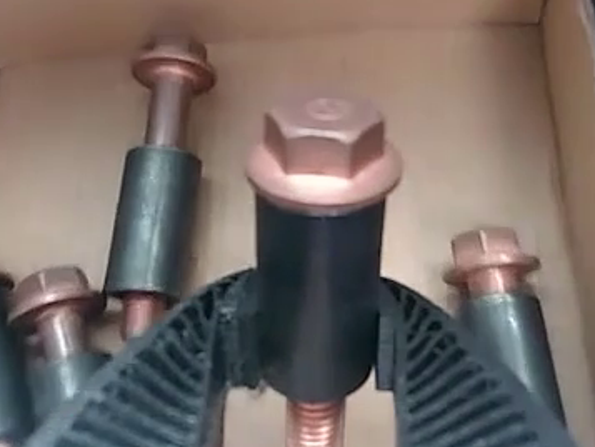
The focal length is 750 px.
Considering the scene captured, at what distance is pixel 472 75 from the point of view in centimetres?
20.6

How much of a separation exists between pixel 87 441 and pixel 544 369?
10.9 cm

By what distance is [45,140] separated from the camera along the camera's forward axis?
0.23 m

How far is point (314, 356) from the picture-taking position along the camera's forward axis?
114mm

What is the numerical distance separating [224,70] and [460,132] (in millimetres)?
72

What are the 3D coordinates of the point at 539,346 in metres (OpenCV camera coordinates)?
(0.054, 0.027, 0.170)

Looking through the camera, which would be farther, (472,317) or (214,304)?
(472,317)

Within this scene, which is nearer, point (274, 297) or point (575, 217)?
point (274, 297)

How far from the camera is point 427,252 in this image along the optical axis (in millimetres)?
192

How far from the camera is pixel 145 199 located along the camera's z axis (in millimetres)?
191

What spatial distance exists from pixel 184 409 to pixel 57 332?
0.10 metres

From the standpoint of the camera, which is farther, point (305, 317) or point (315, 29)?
point (315, 29)

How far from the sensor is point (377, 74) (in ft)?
0.69

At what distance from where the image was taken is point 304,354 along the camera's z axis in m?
0.11

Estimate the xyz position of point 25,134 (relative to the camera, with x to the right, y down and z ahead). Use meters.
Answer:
(-0.080, -0.026, 0.226)

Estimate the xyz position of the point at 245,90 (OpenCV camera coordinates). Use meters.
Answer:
(-0.015, -0.039, 0.219)

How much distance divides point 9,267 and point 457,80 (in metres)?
0.13

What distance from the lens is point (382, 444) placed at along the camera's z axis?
182 mm

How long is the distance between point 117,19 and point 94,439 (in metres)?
0.15

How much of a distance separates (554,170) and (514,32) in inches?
1.73

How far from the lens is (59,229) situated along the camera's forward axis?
0.21m
